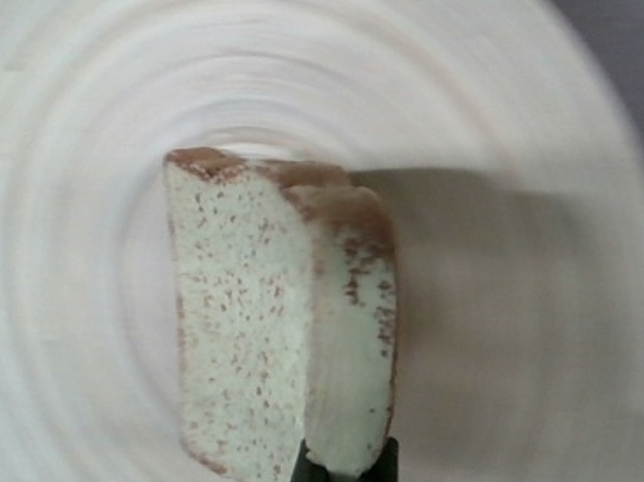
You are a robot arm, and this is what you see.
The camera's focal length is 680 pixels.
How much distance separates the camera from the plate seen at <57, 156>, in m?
Looks like 0.283 m.
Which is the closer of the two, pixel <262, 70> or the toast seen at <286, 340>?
That would be the toast seen at <286, 340>.
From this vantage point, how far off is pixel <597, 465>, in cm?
It's roughly 19.5 cm from the lens.
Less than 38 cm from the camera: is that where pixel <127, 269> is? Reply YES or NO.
YES
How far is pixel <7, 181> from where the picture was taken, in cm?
29.1 cm, roughly.
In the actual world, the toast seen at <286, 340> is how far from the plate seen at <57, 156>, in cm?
roughly 16.6 cm
